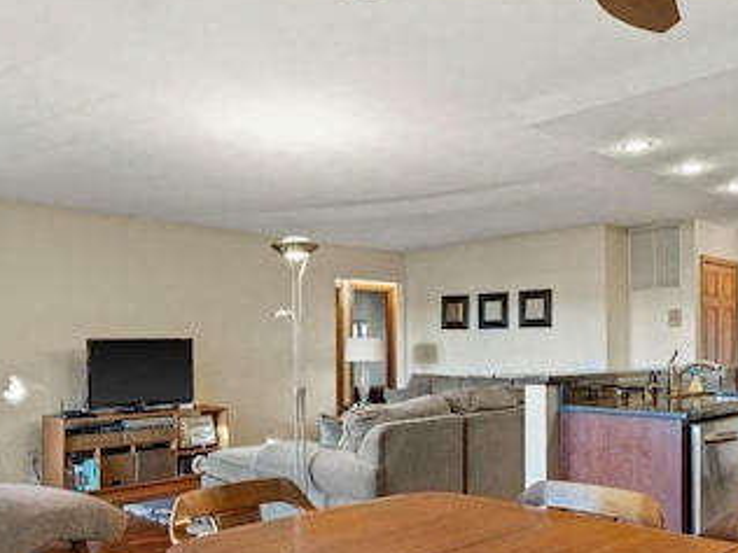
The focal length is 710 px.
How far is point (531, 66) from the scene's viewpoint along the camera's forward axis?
3.21 m

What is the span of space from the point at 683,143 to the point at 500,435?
2.12 m

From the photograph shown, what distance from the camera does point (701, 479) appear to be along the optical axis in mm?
3540

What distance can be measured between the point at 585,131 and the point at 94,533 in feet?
11.1

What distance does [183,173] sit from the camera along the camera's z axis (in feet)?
16.1

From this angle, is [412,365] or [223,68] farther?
[412,365]

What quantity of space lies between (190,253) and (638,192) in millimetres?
4060

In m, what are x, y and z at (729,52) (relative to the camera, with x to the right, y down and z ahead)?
(1.45, -0.89, 3.03)

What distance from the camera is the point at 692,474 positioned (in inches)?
140

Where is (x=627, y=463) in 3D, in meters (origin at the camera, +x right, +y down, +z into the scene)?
(1.38, 1.01, 3.76)

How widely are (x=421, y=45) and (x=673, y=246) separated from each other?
4900 mm

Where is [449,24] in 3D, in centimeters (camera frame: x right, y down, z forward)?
(30, -94, 282)

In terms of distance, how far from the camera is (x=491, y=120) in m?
3.92

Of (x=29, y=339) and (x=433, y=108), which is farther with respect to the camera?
(x=29, y=339)

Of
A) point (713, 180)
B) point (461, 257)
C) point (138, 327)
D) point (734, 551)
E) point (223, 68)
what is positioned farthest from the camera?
point (461, 257)

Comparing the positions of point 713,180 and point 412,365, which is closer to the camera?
point 713,180

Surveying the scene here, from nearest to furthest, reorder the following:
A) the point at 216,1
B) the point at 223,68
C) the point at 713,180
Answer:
1. the point at 216,1
2. the point at 223,68
3. the point at 713,180

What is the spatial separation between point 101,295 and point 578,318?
4.58m

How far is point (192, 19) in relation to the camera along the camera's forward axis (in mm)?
2743

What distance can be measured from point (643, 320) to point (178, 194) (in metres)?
4.65

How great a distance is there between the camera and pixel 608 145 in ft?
13.4

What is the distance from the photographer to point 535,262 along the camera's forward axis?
766cm

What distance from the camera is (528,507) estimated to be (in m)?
2.19
